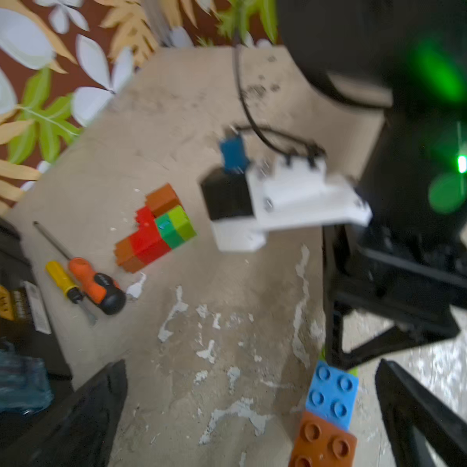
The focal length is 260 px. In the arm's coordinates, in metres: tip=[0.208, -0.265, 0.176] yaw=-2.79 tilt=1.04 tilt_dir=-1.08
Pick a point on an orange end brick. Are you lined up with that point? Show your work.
Orange end brick: pixel (322, 446)
Going straight down, the gripper lands at: (297, 392)
Offset right in the image ≈ 0.020 m
Offset up in the image ≈ -0.029 m
Image right, in the arm's axes = (cos(yaw), sin(yaw)) = (cos(-2.79), sin(-2.79)) = (-0.939, -0.344)
Image up, in the arm's axes = (-sin(yaw), cos(yaw)) = (0.344, -0.939)
Move = offset right × image right + offset up × image up = 0.020 × (-0.939, -0.344) + (-0.029) × (0.344, -0.939) = (-0.029, 0.020) m
Goal = tip + move = (0.208, -0.265) + (-0.029, 0.020) = (0.179, -0.245) m
Length of the move = √((-0.029)² + 0.020²) = 0.035 m
Lined up (within 0.02 m)? 0.035 ≥ 0.02, so no
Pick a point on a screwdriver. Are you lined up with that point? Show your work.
Screwdriver: pixel (55, 269)
Going straight down, the gripper lands at: (297, 392)
Offset right in the image ≈ -0.311 m
Offset up in the image ≈ 0.134 m
Image right, in the arm's axes = (cos(yaw), sin(yaw)) = (cos(-2.79), sin(-2.79)) = (-0.939, -0.344)
Image up, in the arm's axes = (-sin(yaw), cos(yaw)) = (0.344, -0.939)
Move = offset right × image right + offset up × image up = -0.311 × (-0.939, -0.344) + 0.134 × (0.344, -0.939) = (0.338, -0.019) m
Goal = tip + move = (0.208, -0.265) + (0.338, -0.019) = (0.546, -0.284) m
Length of the move = √(0.338² + (-0.019)²) = 0.339 m
Lined up (within 0.02 m)? 0.339 ≥ 0.02, so no
